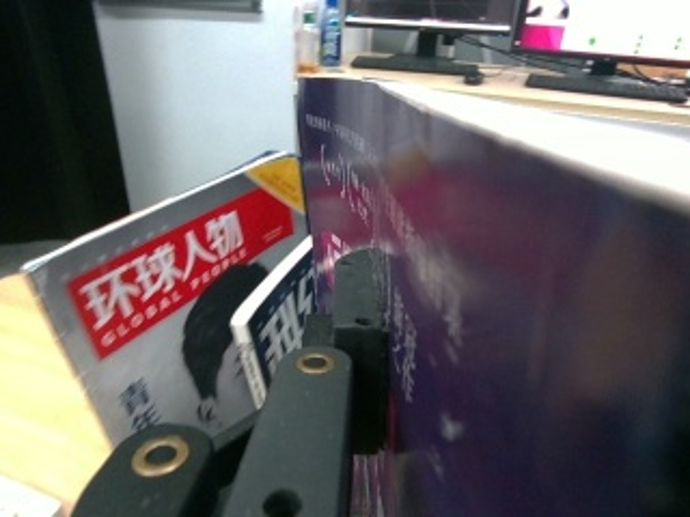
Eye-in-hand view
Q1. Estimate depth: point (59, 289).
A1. approximately 23.4 cm

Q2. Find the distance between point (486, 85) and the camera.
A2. approximately 142.0 cm

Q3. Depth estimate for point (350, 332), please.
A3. approximately 8.9 cm

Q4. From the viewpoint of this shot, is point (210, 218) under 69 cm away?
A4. yes

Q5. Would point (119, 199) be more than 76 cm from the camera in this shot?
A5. yes

